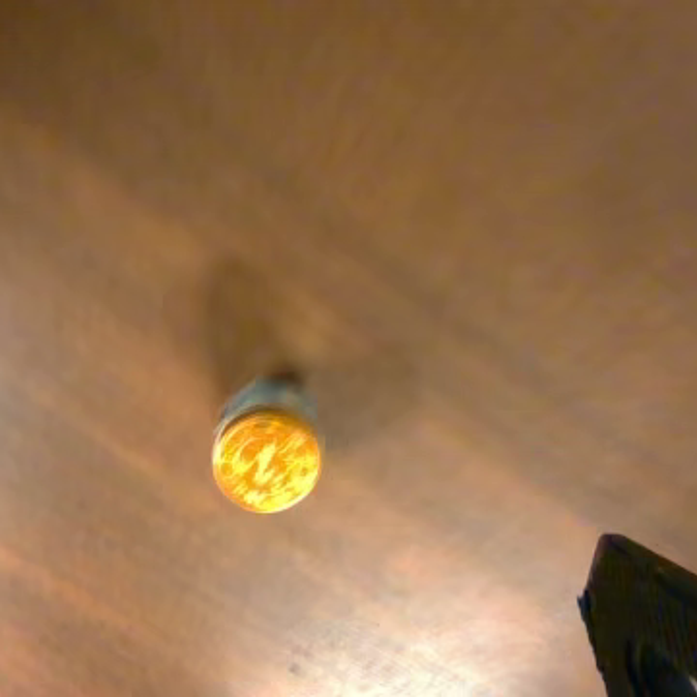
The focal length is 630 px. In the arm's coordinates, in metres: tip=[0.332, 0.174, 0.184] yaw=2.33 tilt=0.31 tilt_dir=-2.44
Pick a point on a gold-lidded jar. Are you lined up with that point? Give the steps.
Gold-lidded jar: pixel (268, 442)
Where the gripper would land: (279, 360)
Error right in the image ≈ -0.004 m
Error up in the image ≈ -0.022 m
Image right, in the arm's axes = (cos(yaw), sin(yaw)) = (cos(2.33), sin(2.33)) = (-0.688, 0.725)
Image up, in the arm's axes = (-sin(yaw), cos(yaw)) = (-0.725, -0.688)
Move = error right × image right + error up × image up = -0.004 × (-0.688, 0.725) + (-0.022) × (-0.725, -0.688) = (0.019, 0.012) m
Target = tip + move = (0.332, 0.174) + (0.019, 0.012) = (0.351, 0.186) m
Distance to move = √(0.019² + 0.012²) = 0.022 m
Lined up (within 0.02 m)? 0.022 ≥ 0.02, so no
